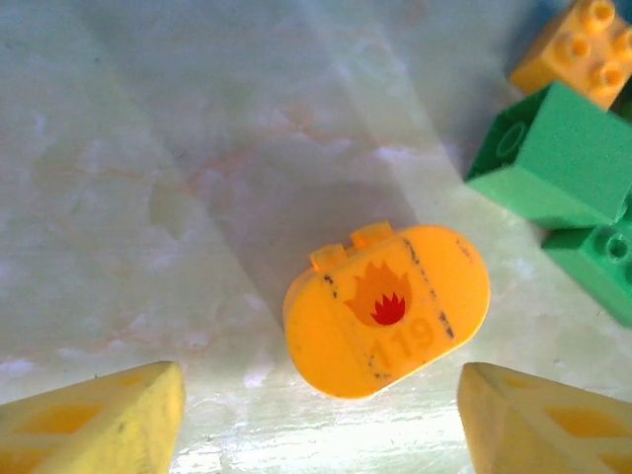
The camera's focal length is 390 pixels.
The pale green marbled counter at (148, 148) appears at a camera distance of 13.5cm.
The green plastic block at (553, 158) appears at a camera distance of 12.0cm.
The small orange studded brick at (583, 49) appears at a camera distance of 13.3cm.
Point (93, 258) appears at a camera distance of 13.2cm.
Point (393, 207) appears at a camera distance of 14.5cm.
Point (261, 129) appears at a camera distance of 14.0cm.
